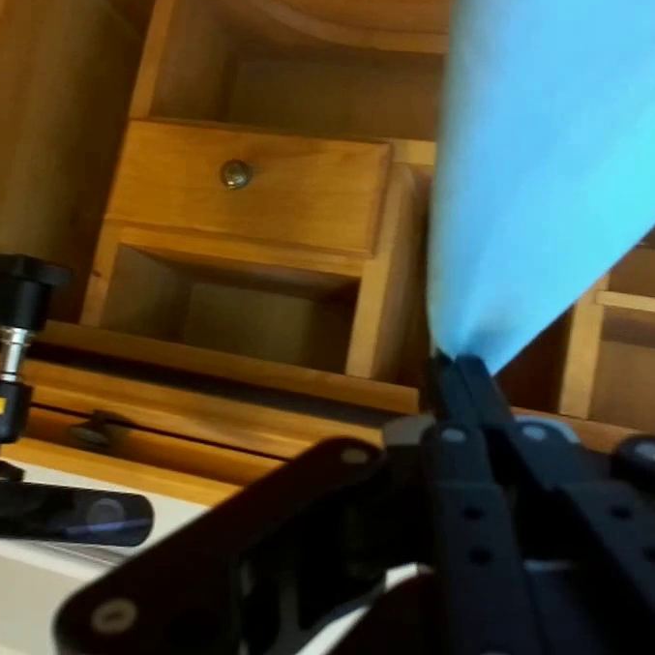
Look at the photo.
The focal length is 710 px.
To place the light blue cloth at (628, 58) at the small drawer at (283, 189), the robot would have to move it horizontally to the left in the image.
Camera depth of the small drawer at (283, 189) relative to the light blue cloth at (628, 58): farther.
